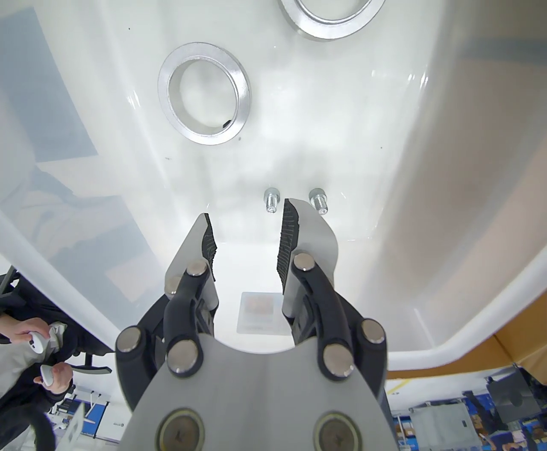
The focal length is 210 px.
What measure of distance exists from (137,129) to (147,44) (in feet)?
0.166

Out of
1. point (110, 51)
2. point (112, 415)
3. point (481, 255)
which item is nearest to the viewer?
point (481, 255)

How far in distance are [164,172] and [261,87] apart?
0.093 metres

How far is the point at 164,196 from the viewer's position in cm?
16.8

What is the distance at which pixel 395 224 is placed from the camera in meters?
0.159

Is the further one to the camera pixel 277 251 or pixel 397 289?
pixel 277 251

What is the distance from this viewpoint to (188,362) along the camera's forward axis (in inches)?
2.13

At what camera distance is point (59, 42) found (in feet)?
0.342

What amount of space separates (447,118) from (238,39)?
12.1cm

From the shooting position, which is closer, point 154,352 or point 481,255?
point 154,352

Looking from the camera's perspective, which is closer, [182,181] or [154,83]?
[154,83]

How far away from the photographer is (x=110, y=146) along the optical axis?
0.142 m

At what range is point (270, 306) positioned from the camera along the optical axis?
0.146m

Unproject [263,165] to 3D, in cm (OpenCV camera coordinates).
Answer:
(-0.1, -3.7, 14.7)

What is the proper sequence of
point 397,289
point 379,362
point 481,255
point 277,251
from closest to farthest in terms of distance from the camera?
1. point 379,362
2. point 481,255
3. point 397,289
4. point 277,251

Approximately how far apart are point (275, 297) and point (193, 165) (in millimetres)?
114

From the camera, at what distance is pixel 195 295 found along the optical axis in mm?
76

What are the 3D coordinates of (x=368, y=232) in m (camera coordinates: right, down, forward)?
(0.091, 0.013, 0.177)

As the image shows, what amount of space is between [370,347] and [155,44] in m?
0.170

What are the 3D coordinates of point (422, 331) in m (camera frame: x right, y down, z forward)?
(0.098, 0.071, 0.120)

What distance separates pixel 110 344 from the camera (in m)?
0.108

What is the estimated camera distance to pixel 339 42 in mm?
101

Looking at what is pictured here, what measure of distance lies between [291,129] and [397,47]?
70 millimetres
